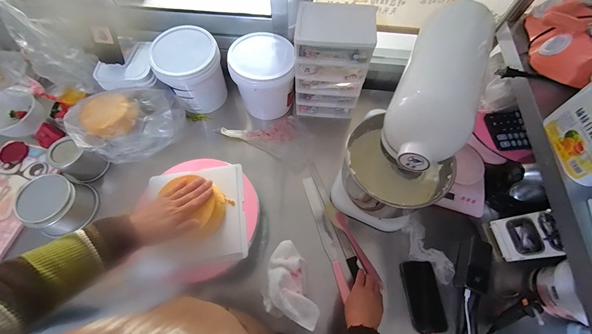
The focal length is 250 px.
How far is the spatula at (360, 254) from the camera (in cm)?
68.9
